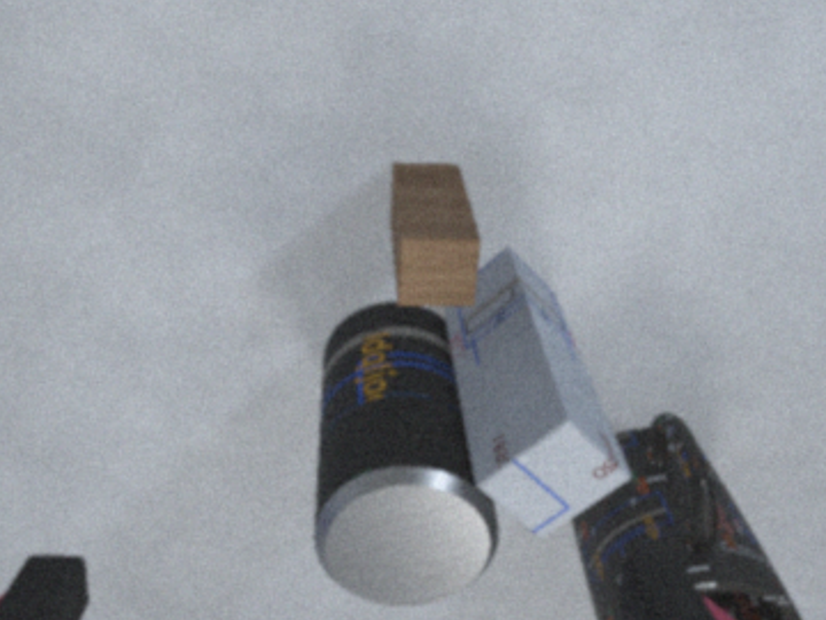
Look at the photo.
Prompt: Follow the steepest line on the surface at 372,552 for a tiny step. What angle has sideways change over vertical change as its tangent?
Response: 90°

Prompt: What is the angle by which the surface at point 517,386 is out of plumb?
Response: 0°

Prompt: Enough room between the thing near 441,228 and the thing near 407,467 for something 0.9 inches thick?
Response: yes

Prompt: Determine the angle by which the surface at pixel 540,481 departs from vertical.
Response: 90°

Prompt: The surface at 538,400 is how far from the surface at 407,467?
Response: 2.0 inches

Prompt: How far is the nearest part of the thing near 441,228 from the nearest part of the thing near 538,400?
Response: 1.0 inches

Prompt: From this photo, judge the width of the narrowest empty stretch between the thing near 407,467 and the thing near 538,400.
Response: 0.2 inches

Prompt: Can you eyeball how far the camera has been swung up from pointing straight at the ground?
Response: 31°

